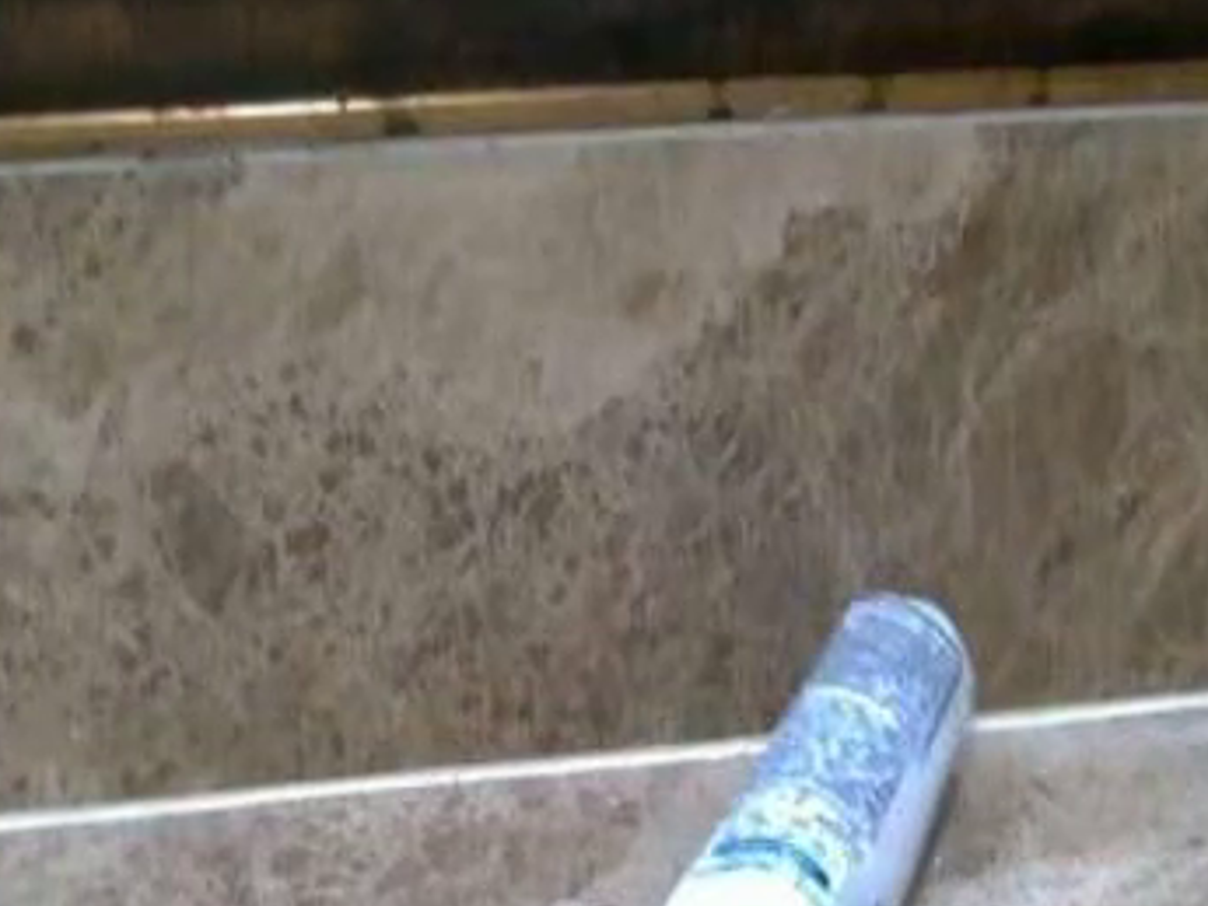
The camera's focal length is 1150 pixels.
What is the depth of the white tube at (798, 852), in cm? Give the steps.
Physical span: about 4.2 cm
Endpoints: (722, 822), (908, 895)
Apparent span = sqrt((908 - 722)^2 + (895 - 822)^2) = 200 px
Depth = focal length * physical span / apparent span = 1150 * 4.2 / 200 = 24.1 cm
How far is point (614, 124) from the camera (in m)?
0.25
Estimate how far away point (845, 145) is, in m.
0.26
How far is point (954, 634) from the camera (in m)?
0.29
